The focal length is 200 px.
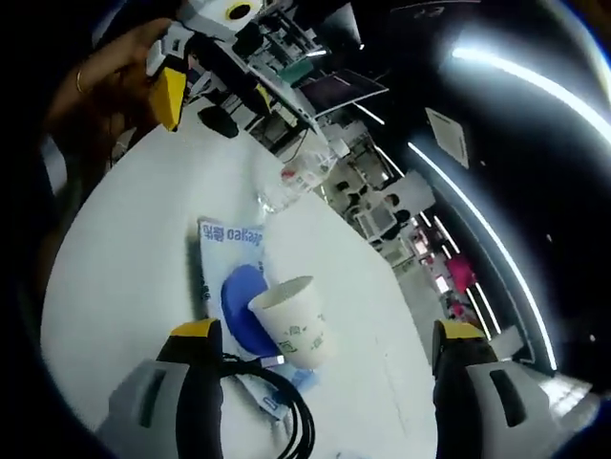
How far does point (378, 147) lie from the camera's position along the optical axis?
487.3 centimetres

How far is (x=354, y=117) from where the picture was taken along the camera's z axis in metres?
4.927

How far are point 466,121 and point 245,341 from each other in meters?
3.398

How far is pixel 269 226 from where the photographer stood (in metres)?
0.335

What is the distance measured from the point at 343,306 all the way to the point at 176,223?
0.337m

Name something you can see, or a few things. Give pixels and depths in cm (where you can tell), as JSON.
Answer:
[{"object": "cup", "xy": [293, 321], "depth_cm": 15.8}, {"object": "cable", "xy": [306, 419]}]

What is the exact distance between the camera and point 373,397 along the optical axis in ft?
0.926

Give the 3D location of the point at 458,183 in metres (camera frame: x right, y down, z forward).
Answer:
(2.879, -1.080, 3.597)

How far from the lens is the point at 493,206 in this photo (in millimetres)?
2724

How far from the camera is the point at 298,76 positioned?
3.633 feet

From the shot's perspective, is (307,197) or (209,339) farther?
(307,197)

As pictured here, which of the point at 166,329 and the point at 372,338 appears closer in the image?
the point at 166,329

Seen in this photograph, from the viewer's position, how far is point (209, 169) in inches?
10.50

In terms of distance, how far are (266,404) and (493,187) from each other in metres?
3.772

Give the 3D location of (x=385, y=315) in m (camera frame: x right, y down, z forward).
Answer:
(0.191, 0.259, 0.588)

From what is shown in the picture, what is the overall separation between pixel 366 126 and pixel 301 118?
5.236 meters

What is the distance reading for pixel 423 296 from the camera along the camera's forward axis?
118.3cm

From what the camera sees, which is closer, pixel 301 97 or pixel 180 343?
pixel 180 343
